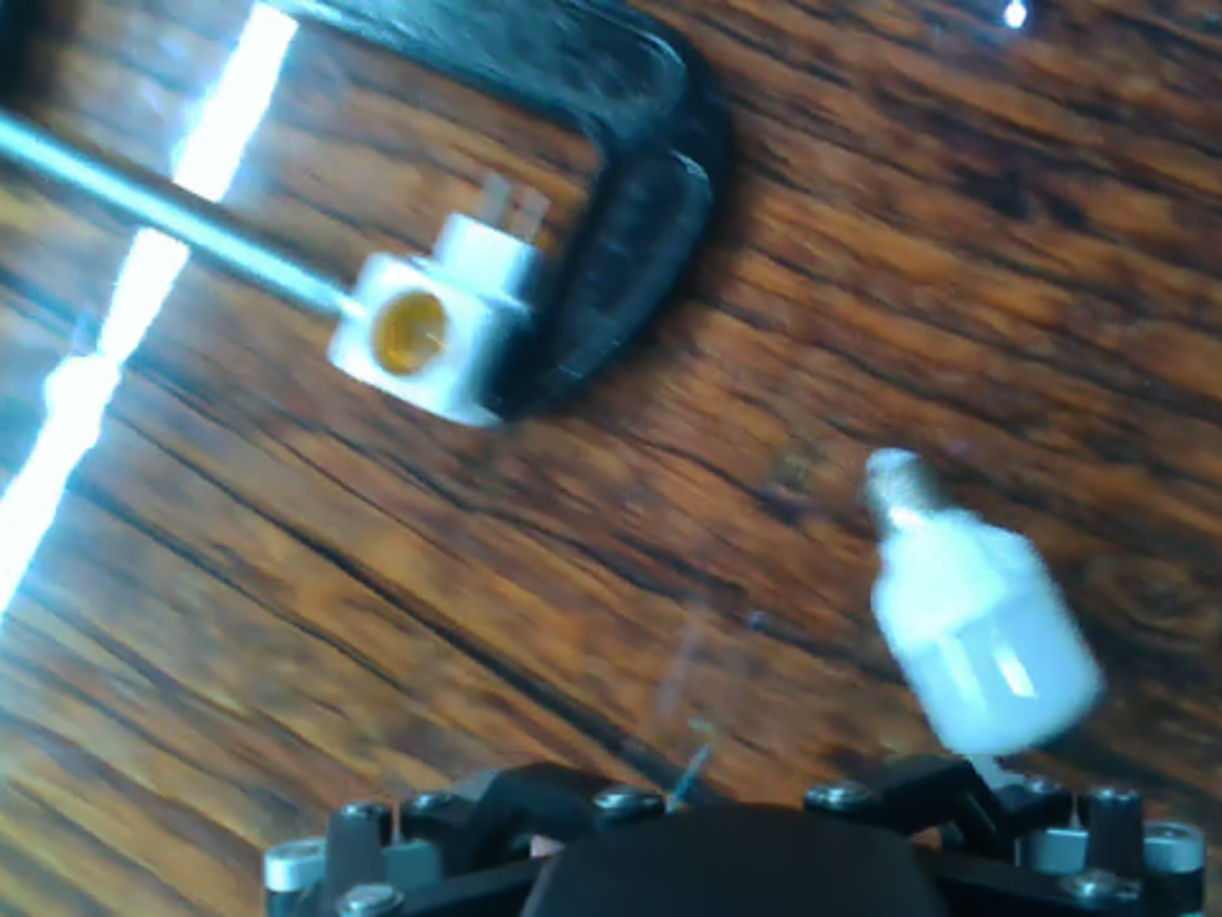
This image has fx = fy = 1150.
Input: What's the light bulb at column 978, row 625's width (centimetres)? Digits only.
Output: 5.1
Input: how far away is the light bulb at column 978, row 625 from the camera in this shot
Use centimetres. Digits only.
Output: 32.0
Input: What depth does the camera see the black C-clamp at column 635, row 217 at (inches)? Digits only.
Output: 14.4
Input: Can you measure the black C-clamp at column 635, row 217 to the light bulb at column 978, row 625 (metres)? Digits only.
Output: 0.165
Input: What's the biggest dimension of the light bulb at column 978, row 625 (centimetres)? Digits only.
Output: 9.6
